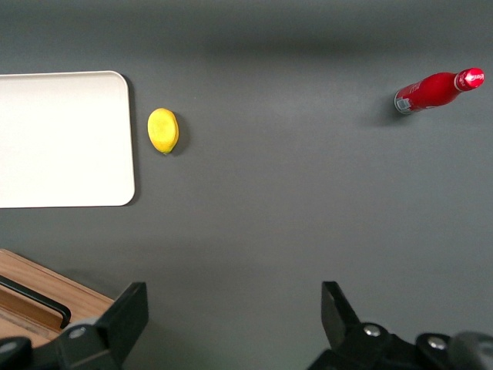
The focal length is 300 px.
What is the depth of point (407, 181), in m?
0.596
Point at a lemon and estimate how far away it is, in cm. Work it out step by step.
Position in the image: (162, 123)
Endpoints: (163, 108), (163, 153)
Size in pixels = 153 - 108 = 45 px
True size ≈ 8.4 cm
Distance = focal length × true size / size in pixels = 300 × 8.4 / 45 = 56.0 cm
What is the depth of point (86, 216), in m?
0.620
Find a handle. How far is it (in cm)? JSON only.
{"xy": [8, 283], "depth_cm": 50.4}
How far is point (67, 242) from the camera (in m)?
0.628
